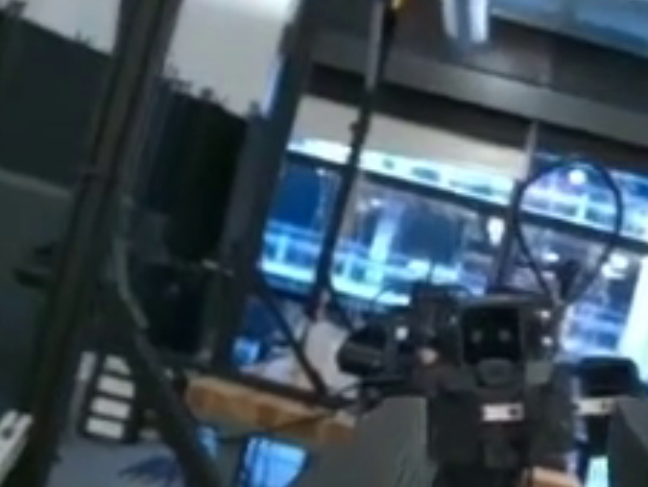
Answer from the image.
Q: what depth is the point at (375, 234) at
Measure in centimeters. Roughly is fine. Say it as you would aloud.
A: Four hundred ninety-six centimetres.
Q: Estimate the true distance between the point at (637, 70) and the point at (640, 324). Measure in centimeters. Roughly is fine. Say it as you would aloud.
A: One hundred thirty-three centimetres.
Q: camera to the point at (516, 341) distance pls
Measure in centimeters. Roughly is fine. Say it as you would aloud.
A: Sixty-one centimetres.
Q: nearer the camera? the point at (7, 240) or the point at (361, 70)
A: The point at (7, 240).
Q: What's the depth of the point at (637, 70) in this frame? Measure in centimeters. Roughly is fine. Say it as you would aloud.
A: Four hundred eighty centimetres.
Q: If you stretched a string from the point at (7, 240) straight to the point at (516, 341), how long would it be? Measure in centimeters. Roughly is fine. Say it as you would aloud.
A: Two hundred forty-one centimetres.
